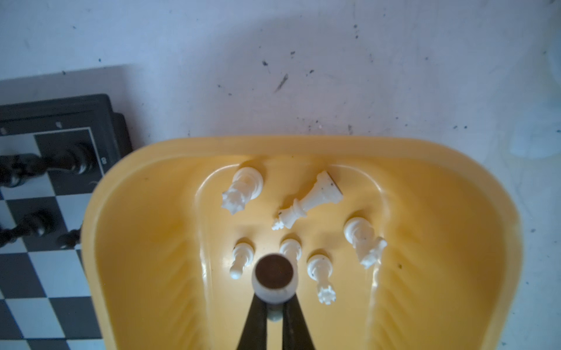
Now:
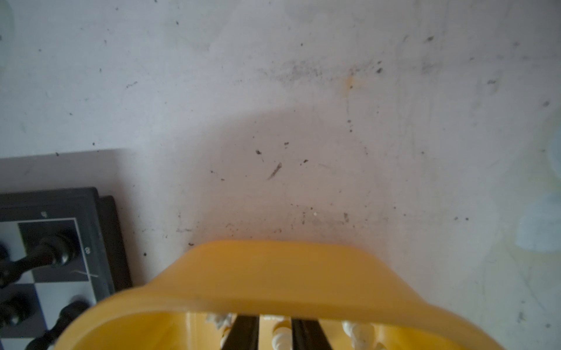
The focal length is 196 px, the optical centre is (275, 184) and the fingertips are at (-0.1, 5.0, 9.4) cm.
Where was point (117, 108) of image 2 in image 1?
[121, 19]
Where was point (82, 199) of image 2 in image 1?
[96, 106]
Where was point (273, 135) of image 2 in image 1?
[279, 44]
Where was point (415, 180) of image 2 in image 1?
[417, 89]
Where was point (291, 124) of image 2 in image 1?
[297, 31]
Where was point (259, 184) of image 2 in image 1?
[266, 97]
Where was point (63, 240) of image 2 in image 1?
[80, 148]
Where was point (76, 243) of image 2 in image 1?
[92, 154]
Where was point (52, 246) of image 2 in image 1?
[71, 152]
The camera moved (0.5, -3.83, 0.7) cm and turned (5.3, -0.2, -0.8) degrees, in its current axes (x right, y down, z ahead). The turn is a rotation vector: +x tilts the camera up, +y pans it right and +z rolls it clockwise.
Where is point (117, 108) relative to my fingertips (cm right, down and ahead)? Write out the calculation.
Same point in image 1: (121, 19)
Lens distortion: small, but non-square pixels can throw off triangulation
Depth ≈ 11.5 cm
Right of the camera ≈ -9.2 cm
Down from the camera ≈ -4.2 cm
From the fingertips = (right, down, depth) − fingertips = (-9.2, -4.2, 11.5) − (-0.1, 5.0, 9.4) = (-9.1, -9.2, 2.1) cm
Between the fingers? no
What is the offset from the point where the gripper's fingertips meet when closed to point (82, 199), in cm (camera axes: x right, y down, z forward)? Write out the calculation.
Same point in image 1: (96, 106)
Lens distortion: small
Without the rotation = (96, 106) rotated by (-5.3, 0.2, 0.8) degrees = (104, 124)
Disparity in y = 124 − 199 = -75 px
Pixels from centre = 124 − 184 = -60 px
Depth = (focal length × move down − pixels from centre × move ahead) / disparity = (196 × (-3.83) − (-60) × 0.7) / (-75) = (-750.68 − (-42)) / (-75) = -708.68 / (-75) = 9.4 cm
Right of the camera = (x − centre x) × depth / focal length = (82 − 275) × 9.4 / 196 = -9.3 cm
Down from the camera = (y − centre y) × depth / focal length = (199 − 184) × 9.4 / 196 = 0.7 cm
From the fingertips = (right, down, depth) − fingertips = (-9.3, 0.7, 9.4) − (-0.1, 5.0, 9.4) = (-9.2, -4.3, 0.0) cm
Between the fingers? no
